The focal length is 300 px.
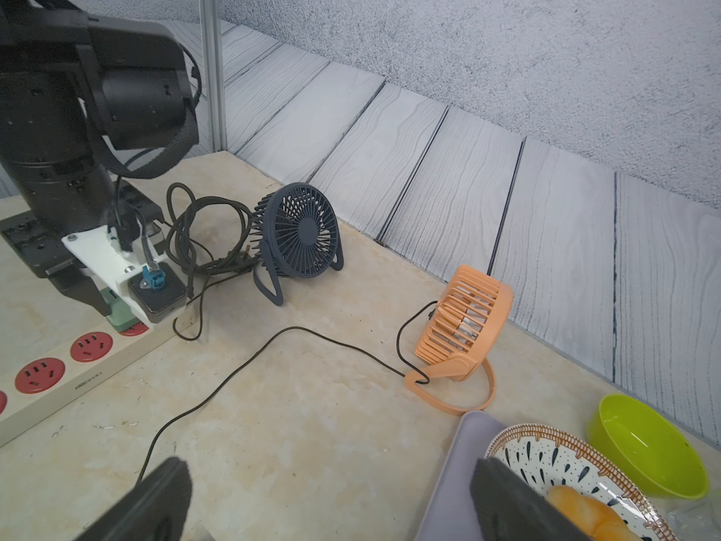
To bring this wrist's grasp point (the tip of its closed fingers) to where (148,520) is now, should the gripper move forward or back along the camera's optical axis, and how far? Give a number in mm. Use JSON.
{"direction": "back", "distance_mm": 25}

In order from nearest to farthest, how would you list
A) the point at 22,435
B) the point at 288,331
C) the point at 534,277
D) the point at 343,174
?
1. the point at 22,435
2. the point at 288,331
3. the point at 534,277
4. the point at 343,174

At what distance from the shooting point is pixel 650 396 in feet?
1.61

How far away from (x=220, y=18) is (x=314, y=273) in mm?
554

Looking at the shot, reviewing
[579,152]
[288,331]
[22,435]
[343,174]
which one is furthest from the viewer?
[343,174]

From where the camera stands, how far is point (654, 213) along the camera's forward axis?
0.42 metres

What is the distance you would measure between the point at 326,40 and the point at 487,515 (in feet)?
2.07

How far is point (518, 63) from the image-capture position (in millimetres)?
436

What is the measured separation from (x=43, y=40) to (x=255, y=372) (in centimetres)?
30.4

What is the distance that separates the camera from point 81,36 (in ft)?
0.54

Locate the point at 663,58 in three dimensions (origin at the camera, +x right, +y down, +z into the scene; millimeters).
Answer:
(326, -214, 378)

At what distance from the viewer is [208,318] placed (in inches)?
15.13

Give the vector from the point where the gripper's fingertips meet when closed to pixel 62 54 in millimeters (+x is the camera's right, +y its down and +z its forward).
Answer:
(-163, -172, 74)

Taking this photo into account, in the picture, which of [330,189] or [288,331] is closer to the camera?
[288,331]

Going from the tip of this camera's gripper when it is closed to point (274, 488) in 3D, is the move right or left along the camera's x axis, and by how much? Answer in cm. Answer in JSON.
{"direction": "left", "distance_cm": 7.4}

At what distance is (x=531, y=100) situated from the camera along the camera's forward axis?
0.44 meters

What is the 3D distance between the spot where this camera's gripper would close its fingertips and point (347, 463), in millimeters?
251

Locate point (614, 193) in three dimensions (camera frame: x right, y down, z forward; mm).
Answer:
(330, -92, 437)

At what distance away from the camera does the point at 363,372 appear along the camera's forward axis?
389 millimetres

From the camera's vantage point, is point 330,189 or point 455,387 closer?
point 455,387

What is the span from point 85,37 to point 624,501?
22.77 inches

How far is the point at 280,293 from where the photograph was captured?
41.6 centimetres

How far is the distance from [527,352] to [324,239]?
36.0 centimetres

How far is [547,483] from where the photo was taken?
0.34 metres

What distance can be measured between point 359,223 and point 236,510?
502 millimetres

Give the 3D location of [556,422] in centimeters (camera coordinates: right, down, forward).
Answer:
(25.6, 18.8, 41.6)

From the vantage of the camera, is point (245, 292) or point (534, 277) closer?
point (245, 292)
